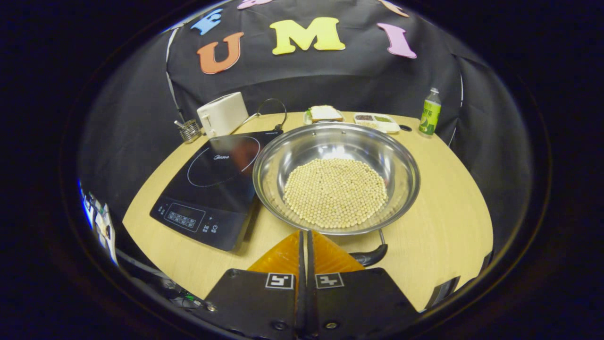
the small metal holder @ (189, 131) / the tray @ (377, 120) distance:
82cm
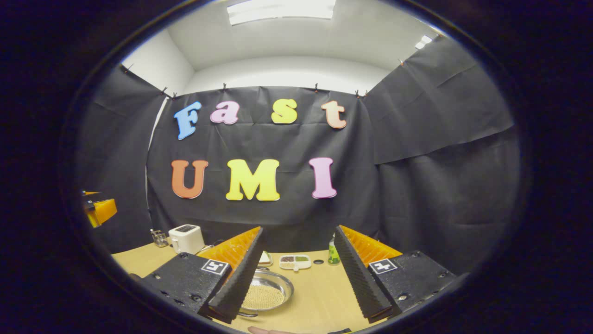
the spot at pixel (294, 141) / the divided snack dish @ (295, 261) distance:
95cm
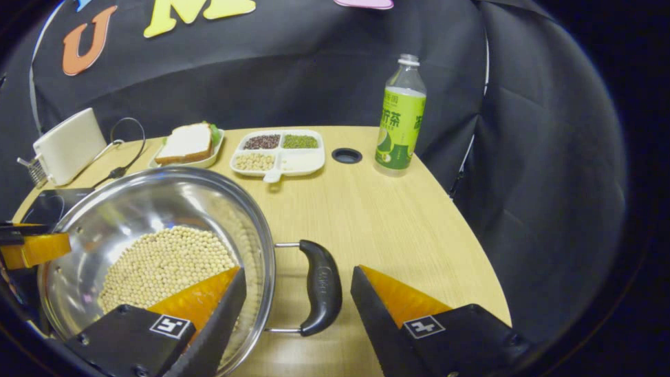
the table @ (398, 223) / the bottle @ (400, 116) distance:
16cm
